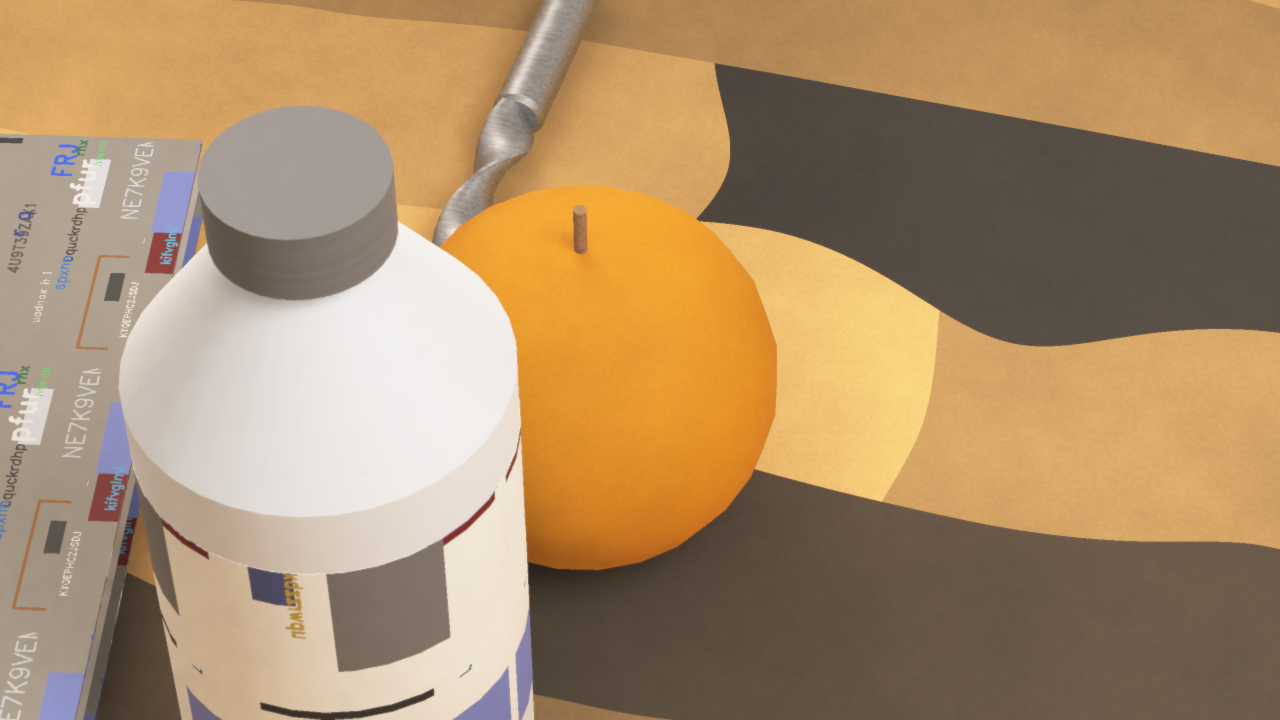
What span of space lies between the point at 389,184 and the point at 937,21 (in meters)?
0.273

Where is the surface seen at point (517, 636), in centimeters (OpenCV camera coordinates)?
(-2.2, 4.9, 52.2)

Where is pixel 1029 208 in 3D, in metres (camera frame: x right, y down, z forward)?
(0.086, -0.033, 0.653)

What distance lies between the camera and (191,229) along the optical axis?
0.648 metres

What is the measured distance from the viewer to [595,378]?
21.07 inches

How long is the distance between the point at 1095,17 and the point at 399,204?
0.566ft

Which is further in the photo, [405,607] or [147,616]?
[147,616]

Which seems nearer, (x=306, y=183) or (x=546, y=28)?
(x=306, y=183)

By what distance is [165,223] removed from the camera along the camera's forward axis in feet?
2.067

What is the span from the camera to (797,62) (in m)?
0.687

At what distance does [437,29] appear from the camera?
695mm

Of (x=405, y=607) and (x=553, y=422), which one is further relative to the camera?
(x=553, y=422)

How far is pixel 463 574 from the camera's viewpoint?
0.490m

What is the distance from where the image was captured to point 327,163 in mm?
455

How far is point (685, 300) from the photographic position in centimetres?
54.4

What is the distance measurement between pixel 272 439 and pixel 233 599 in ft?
0.118

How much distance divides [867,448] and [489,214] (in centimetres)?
9.8

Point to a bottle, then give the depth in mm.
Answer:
[329, 447], 461 mm
